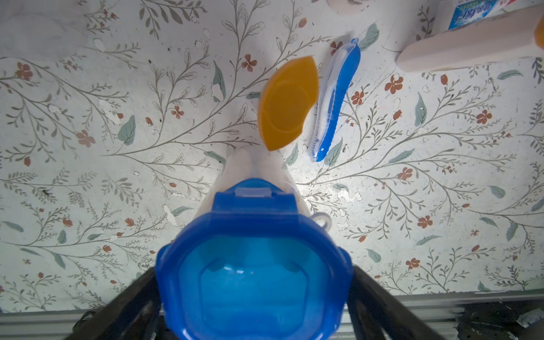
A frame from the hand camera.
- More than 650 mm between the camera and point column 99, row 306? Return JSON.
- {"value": false}
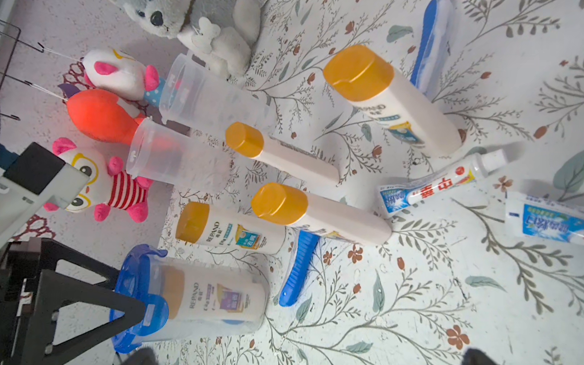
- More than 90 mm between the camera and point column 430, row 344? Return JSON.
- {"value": true}
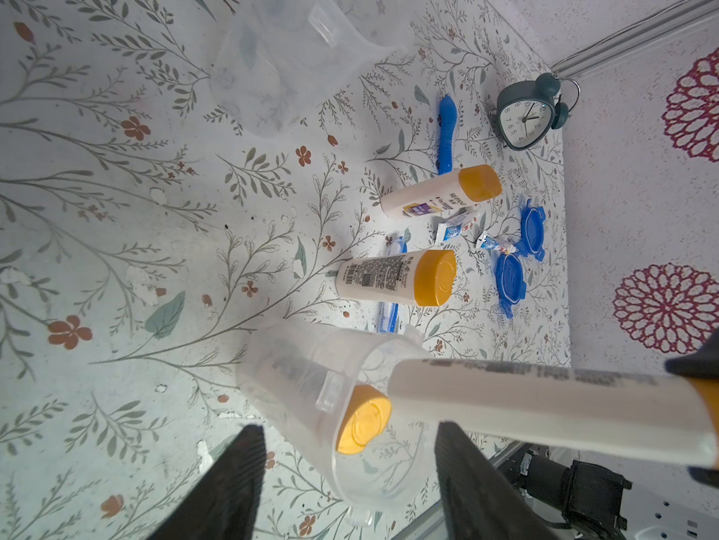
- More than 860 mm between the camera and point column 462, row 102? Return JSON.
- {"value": false}
